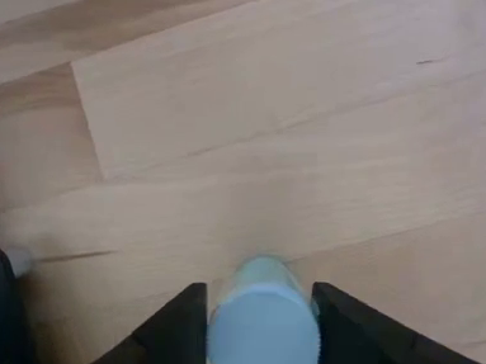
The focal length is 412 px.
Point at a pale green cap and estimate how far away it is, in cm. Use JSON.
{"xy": [263, 341], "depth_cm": 9.3}
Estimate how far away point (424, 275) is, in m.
0.151
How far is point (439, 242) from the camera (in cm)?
14.9
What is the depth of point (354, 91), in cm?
14.8
